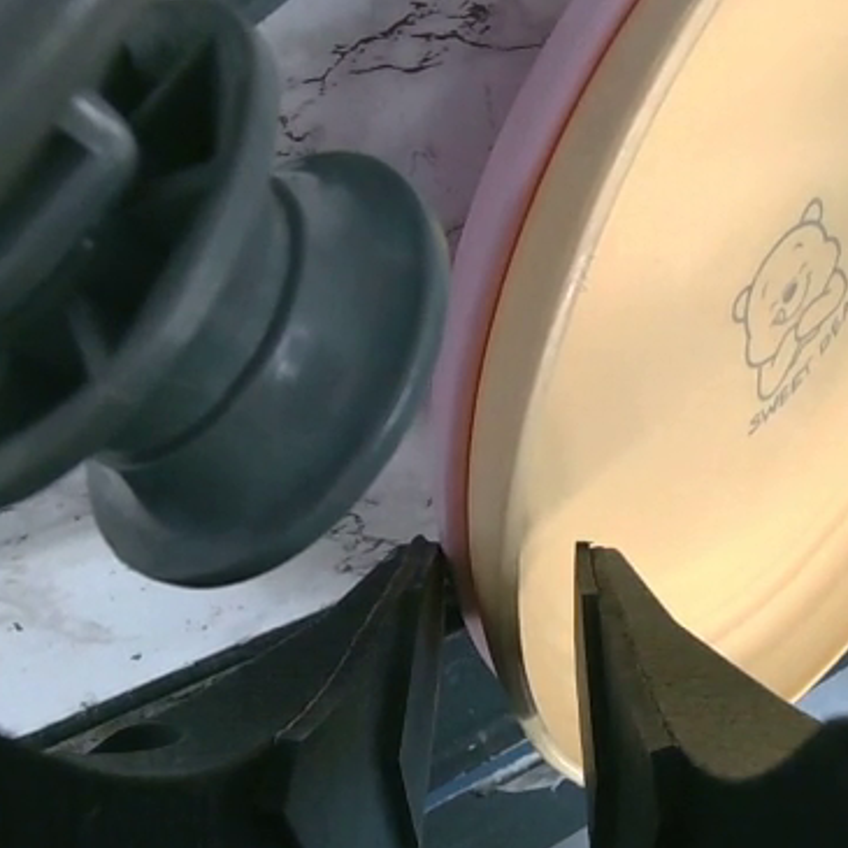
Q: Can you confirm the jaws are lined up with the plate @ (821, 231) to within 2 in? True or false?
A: False.
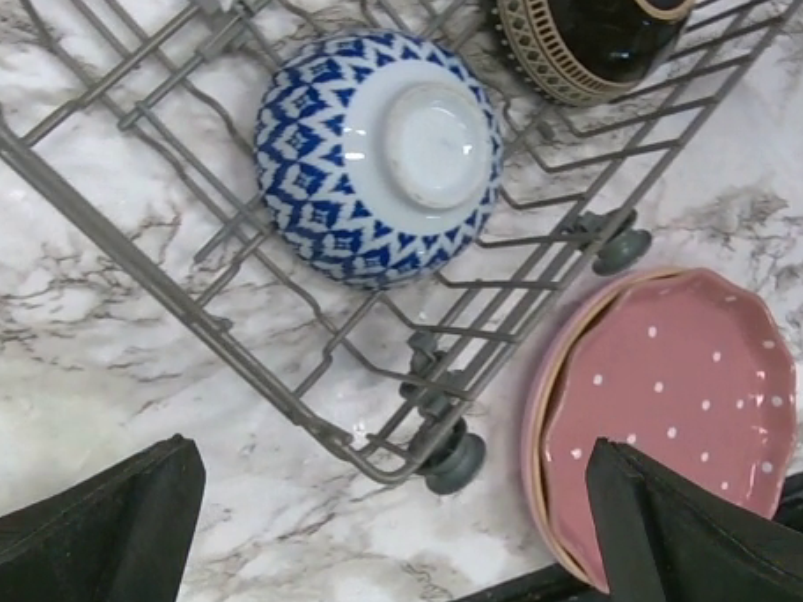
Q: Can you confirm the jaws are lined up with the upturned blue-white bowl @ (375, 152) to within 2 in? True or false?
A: True.
